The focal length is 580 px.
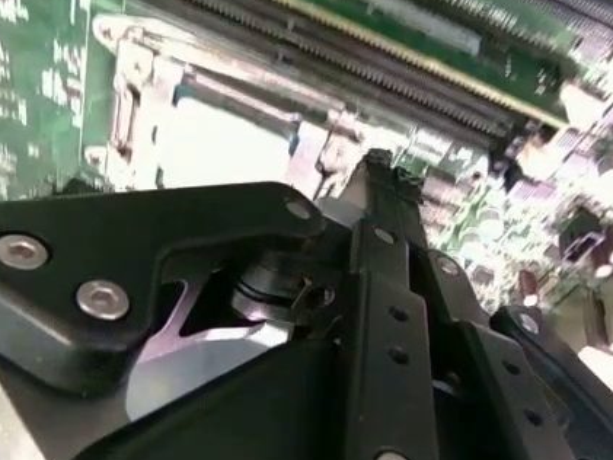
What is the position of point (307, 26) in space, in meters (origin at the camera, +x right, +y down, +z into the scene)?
(0.001, -0.057, 0.163)

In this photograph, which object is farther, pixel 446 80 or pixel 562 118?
pixel 446 80

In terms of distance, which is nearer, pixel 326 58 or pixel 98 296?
pixel 98 296

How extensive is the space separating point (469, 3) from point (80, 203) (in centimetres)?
11.4

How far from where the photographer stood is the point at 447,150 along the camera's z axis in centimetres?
18.4

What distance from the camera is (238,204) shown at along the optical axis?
106 mm

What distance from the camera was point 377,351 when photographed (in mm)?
79

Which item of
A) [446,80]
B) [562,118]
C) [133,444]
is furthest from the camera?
[446,80]

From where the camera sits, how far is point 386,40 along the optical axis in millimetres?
129

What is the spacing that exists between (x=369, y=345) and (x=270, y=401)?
0.051 feet

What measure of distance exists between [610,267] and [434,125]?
77 mm

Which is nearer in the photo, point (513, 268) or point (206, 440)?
point (206, 440)

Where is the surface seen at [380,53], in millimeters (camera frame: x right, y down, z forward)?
(21, -50, 164)

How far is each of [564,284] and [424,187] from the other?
7.2cm

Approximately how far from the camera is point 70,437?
6.7 cm

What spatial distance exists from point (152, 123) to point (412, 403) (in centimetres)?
15.1

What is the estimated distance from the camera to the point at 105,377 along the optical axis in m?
0.071

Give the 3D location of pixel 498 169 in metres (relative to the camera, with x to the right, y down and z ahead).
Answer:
(0.057, -0.018, 0.168)

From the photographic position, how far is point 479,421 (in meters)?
0.082

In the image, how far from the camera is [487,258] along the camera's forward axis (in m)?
0.212

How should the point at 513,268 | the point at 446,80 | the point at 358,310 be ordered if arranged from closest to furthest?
the point at 358,310 < the point at 446,80 < the point at 513,268

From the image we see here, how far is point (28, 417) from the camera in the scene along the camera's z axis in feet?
0.221

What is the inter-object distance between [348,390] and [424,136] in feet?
0.411
